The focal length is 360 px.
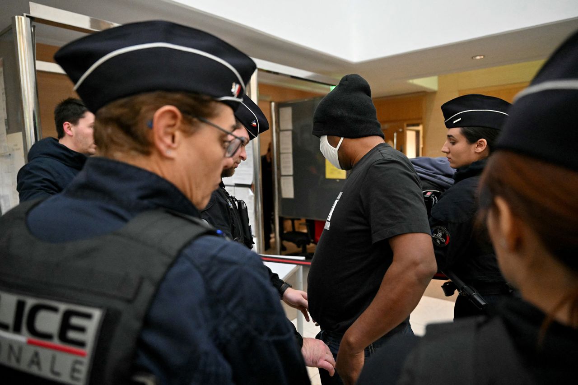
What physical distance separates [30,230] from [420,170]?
2.17 metres

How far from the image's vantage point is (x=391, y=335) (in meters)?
1.32

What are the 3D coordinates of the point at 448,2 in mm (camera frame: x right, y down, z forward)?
(1708, -2035, 3875)

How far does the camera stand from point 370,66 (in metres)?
4.98

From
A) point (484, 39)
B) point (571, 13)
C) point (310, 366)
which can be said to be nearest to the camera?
point (310, 366)

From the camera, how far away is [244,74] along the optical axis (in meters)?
0.79

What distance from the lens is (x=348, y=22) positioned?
182 inches

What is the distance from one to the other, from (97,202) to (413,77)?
6.09 m

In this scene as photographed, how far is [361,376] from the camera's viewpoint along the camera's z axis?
0.57 meters

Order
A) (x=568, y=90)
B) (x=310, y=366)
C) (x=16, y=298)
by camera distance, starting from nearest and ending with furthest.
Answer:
(x=568, y=90)
(x=16, y=298)
(x=310, y=366)

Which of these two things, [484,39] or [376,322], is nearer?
[376,322]

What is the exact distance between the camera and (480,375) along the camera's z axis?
1.37ft

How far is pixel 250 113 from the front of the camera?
1.76m

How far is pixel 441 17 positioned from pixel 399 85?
9.40ft

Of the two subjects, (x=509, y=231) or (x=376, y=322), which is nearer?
(x=509, y=231)

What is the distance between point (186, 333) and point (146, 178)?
26cm

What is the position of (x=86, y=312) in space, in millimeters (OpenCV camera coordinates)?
(-283, 167, 503)

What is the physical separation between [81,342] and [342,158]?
1.25 metres

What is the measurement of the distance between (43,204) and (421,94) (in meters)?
8.05

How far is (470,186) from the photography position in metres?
1.69

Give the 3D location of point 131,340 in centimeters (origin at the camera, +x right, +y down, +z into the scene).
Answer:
(-21, 20, 48)

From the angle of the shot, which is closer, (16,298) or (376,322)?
(16,298)

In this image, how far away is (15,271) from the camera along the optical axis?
22.2 inches
